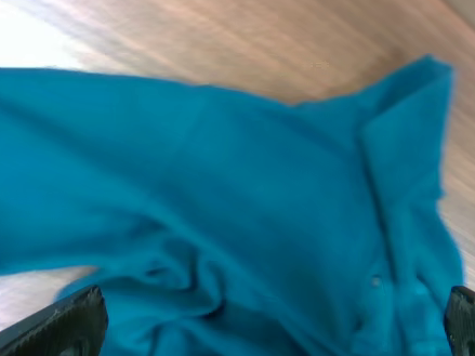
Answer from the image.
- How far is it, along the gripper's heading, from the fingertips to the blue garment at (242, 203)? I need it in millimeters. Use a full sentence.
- In the pointing direction, the distance still to close between the jaws and the blue garment at (242, 203) is 166 mm.
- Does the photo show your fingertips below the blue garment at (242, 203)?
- Yes.
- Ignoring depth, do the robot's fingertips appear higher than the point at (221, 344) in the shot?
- Yes.
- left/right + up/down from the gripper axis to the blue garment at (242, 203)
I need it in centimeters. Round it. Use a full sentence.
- The in-plane displacement from the gripper axis to the blue garment at (242, 203) amounts to 3 cm left and 6 cm down.
